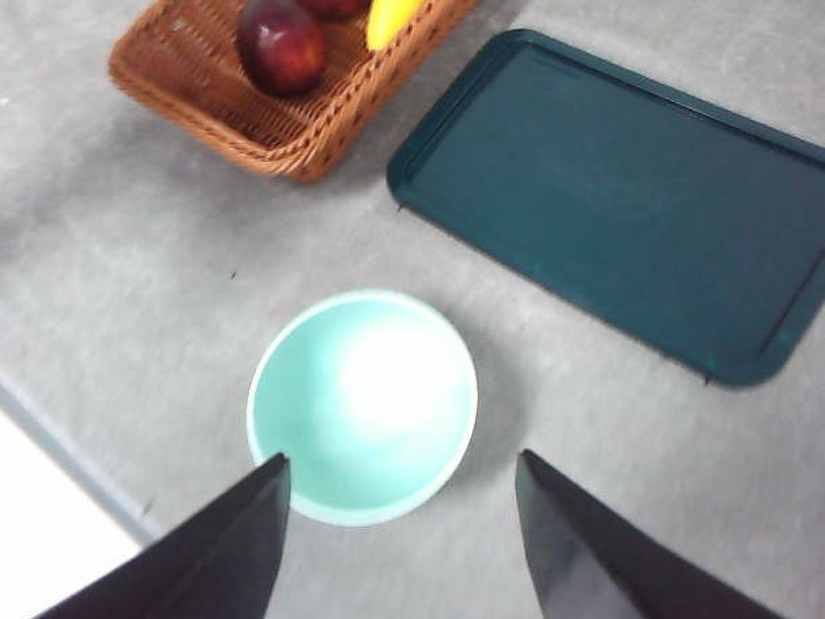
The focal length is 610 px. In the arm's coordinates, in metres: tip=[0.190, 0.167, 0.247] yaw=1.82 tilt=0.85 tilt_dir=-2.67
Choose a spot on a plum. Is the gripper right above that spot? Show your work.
Plum: at (282, 45)
Where the gripper would land: (501, 566)
Offset right in the picture ≈ -0.122 m
Offset up in the picture ≈ 0.325 m
Picture right, in the arm's axes = (cos(yaw), sin(yaw)) = (cos(1.82), sin(1.82)) = (-0.247, 0.969)
Picture up, in the arm's axes = (-sin(yaw), cos(yaw)) = (-0.969, -0.247)
Move = offset right × picture right + offset up × picture up = -0.122 × (-0.247, 0.969) + 0.325 × (-0.969, -0.247) = (-0.285, -0.198) m
Goal = tip + move = (0.190, 0.167) + (-0.285, -0.198) = (-0.095, -0.031) m
Distance to move = √((-0.285)² + (-0.198)²) = 0.347 m
Lined up (within 0.02 m)? 0.347 ≥ 0.02, so no
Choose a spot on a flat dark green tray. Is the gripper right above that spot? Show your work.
Flat dark green tray: at (621, 197)
Where the gripper would land: (501, 566)
Offset right in the picture ≈ 0.088 m
Offset up in the picture ≈ 0.212 m
Picture right, in the arm's axes = (cos(yaw), sin(yaw)) = (cos(1.82), sin(1.82)) = (-0.247, 0.969)
Picture up, in the arm's axes = (-sin(yaw), cos(yaw)) = (-0.969, -0.247)
Move = offset right × picture right + offset up × picture up = 0.088 × (-0.247, 0.969) + 0.212 × (-0.969, -0.247) = (-0.227, 0.033) m
Goal = tip + move = (0.190, 0.167) + (-0.227, 0.033) = (-0.037, 0.200) m
Distance to move = √((-0.227)² + 0.033²) = 0.229 m
Lined up (within 0.02 m)? 0.229 ≥ 0.02, so no
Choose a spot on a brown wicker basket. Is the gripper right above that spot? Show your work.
Brown wicker basket: at (200, 89)
Where the gripper would land: (501, 566)
Offset right in the picture ≈ -0.207 m
Offset up in the picture ≈ 0.344 m
Picture right, in the arm's axes = (cos(yaw), sin(yaw)) = (cos(1.82), sin(1.82)) = (-0.247, 0.969)
Picture up, in the arm's axes = (-sin(yaw), cos(yaw)) = (-0.969, -0.247)
Move = offset right × picture right + offset up × picture up = -0.207 × (-0.247, 0.969) + 0.344 × (-0.969, -0.247) = (-0.282, -0.286) m
Goal = tip + move = (0.190, 0.167) + (-0.282, -0.286) = (-0.092, -0.119) m
Distance to move = √((-0.282)² + (-0.286)²) = 0.402 m
Lined up (within 0.02 m)? 0.402 ≥ 0.02, so no
